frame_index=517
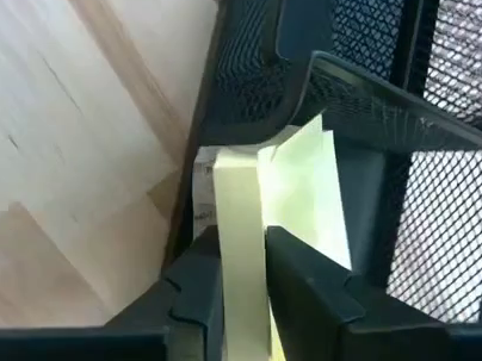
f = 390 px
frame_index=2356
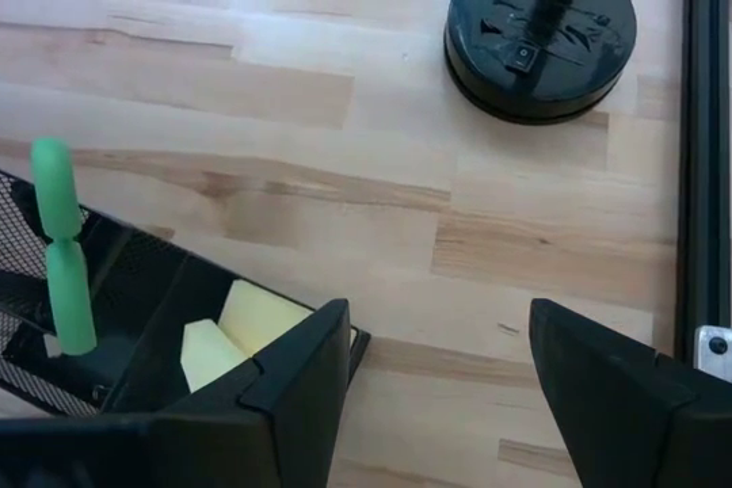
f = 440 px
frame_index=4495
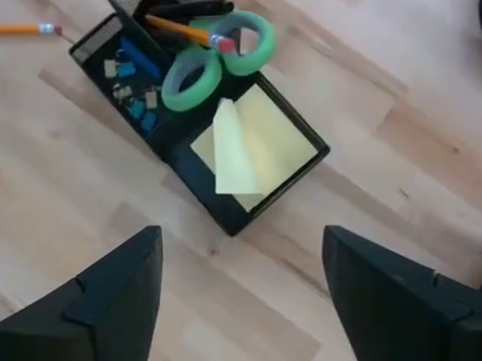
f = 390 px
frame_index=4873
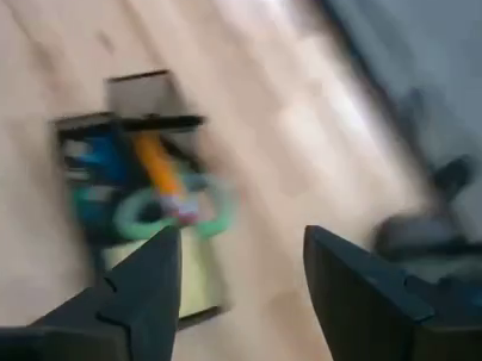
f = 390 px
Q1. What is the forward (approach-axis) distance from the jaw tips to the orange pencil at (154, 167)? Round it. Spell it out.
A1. seventeen centimetres

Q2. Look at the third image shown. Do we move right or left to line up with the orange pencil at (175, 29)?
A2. left

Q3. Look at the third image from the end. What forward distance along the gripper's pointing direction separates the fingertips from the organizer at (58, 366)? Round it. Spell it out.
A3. thirteen centimetres

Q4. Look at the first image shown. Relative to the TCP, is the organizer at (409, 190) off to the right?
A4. yep

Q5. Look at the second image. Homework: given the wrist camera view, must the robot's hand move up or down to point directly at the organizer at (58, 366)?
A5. down

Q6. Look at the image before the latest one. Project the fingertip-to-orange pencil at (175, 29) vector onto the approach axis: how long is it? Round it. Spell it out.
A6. eighteen centimetres

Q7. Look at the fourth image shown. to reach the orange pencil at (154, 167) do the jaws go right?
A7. nope

